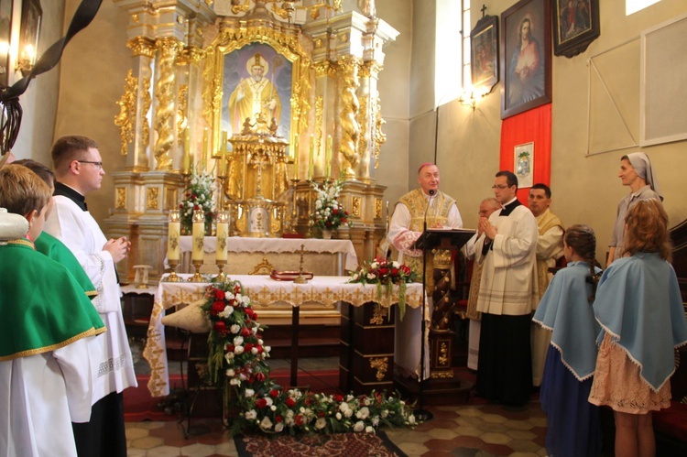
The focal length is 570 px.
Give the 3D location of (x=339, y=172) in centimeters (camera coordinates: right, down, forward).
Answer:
(-7, -99, 999)

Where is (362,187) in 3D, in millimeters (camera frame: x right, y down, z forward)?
(325, -713, 9773)

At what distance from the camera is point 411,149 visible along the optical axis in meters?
11.6

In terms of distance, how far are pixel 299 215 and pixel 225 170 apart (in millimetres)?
1501

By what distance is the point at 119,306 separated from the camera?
3.34 metres

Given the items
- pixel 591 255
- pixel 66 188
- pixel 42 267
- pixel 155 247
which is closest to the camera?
pixel 42 267

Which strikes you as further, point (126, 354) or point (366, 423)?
point (366, 423)

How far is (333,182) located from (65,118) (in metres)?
4.86

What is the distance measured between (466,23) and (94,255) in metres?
8.67

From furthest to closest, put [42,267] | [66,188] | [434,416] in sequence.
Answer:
[434,416] → [66,188] → [42,267]

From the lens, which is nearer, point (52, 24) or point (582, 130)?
point (582, 130)

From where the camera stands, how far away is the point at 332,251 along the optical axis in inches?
351

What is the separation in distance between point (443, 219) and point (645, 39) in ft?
9.12

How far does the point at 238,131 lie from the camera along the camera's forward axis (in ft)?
32.3

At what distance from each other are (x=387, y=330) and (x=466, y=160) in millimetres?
5192

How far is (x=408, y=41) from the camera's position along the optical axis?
1172cm

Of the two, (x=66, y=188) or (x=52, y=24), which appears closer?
(x=66, y=188)

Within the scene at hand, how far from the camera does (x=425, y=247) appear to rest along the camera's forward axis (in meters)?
4.96

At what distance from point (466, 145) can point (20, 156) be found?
691cm

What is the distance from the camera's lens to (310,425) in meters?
4.38

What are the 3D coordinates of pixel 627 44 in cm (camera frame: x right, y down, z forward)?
(313, -202, 621)

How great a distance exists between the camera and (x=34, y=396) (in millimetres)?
2006

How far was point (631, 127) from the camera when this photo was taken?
613 cm
